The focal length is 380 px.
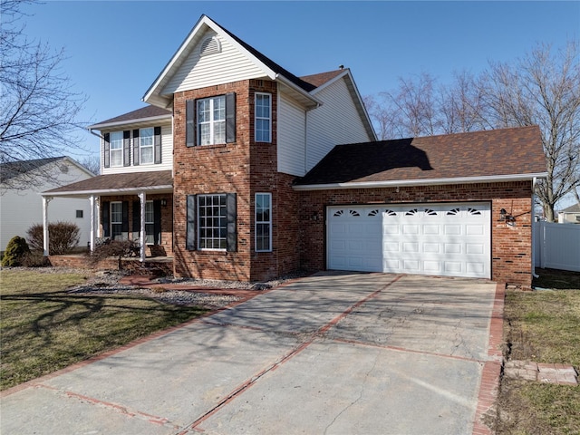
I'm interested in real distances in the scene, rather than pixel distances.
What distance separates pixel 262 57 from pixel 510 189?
8.73 metres

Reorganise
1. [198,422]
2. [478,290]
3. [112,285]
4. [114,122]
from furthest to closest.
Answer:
[114,122] → [112,285] → [478,290] → [198,422]

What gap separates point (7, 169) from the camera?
10555 millimetres

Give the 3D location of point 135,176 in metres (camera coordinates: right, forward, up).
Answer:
(-6.55, 16.28, 1.75)

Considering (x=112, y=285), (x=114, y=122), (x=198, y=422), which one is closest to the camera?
(x=198, y=422)

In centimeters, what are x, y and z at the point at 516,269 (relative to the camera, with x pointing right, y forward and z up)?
(613, 1041, -141)

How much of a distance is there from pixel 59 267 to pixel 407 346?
15.1 m

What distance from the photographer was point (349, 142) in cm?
1814

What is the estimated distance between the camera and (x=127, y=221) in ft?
57.4

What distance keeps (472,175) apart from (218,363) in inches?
349

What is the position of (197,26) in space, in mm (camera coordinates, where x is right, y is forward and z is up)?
(-2883, 11930, 5921)

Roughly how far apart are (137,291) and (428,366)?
26.3 feet

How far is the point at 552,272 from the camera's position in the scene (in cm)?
1360

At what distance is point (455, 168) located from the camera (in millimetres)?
11617

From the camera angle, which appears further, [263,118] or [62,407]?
[263,118]

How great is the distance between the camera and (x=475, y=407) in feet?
13.1

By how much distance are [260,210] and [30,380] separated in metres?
7.62

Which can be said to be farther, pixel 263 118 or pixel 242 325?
pixel 263 118

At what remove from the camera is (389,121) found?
31.6 m

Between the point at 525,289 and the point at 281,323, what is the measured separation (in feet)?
22.5

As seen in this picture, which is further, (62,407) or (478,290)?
(478,290)

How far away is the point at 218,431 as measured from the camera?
3.63 meters

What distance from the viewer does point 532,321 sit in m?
6.98
